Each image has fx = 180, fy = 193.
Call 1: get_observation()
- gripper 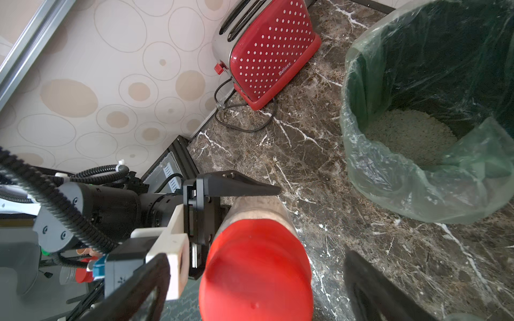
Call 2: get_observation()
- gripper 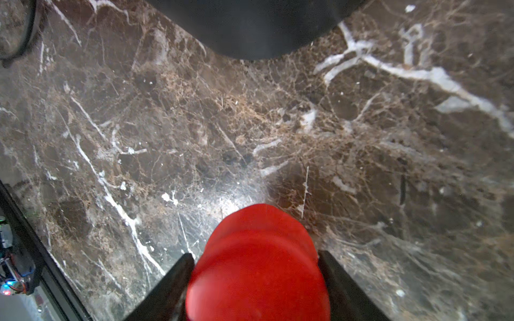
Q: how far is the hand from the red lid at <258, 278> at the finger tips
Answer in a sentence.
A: The distance separating the red lid at <258, 278> from the fingertips is 0.030 m.
